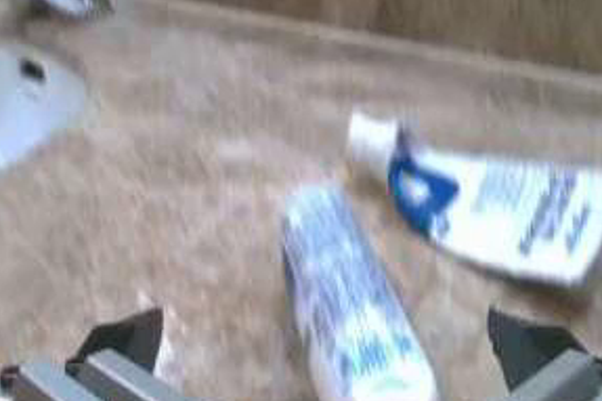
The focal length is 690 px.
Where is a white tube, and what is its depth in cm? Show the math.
Pixel: (349, 318)
Endpoints: (293, 330), (392, 283)
Span in the image = sqrt((392 - 293)^2 + (330 - 283)^2) = 110 px
Real span: about 4.0 cm
Distance = focal length * real span / span in the image = 690 * 4.0 / 110 = 25.1 cm
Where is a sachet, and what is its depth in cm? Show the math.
Pixel: (504, 208)
Endpoints: (462, 259), (484, 154)
Span in the image = sqrt((484 - 462)^2 + (259 - 154)^2) = 107 px
Real span: about 5.3 cm
Distance = focal length * real span / span in the image = 690 * 5.3 / 107 = 34.2 cm
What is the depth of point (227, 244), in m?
0.36
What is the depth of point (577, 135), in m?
0.42
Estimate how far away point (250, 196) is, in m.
0.39
